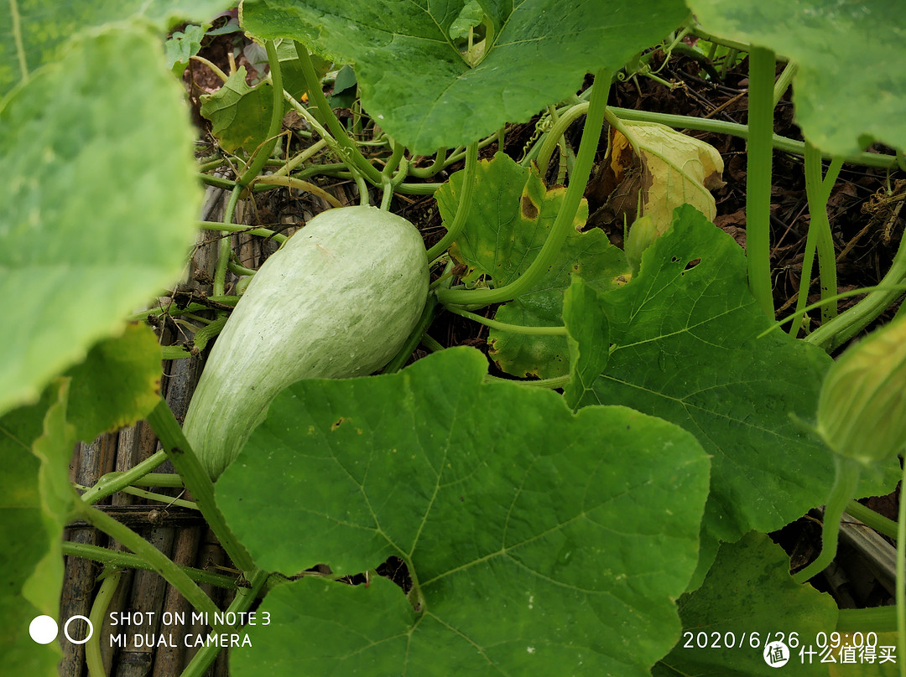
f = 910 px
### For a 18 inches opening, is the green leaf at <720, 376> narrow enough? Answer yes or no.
yes

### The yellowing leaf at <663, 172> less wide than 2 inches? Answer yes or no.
no

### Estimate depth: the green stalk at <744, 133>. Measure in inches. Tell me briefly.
That's 29.1 inches.

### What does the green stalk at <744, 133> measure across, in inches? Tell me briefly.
Around 0.4 inches across.

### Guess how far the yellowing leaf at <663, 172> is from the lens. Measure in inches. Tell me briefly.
The camera is 29.2 inches from the yellowing leaf at <663, 172>.

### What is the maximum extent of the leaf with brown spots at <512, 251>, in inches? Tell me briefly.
Best guess, 6.9 inches.

